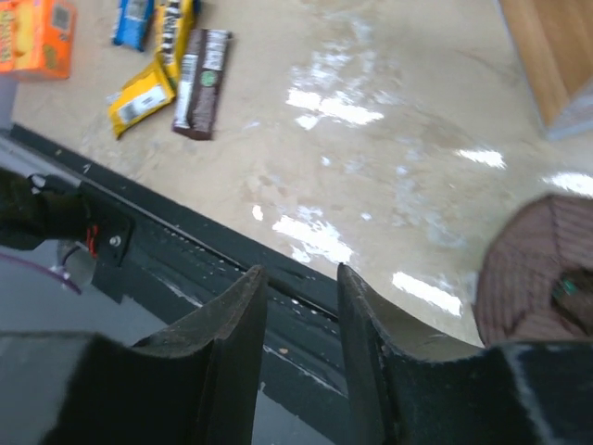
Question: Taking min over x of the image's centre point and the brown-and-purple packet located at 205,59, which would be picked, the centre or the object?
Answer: the object

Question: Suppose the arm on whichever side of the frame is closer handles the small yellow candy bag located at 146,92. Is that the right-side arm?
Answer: no

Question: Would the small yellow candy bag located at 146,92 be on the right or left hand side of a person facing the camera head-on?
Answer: right

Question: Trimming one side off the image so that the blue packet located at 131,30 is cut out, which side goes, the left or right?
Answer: left

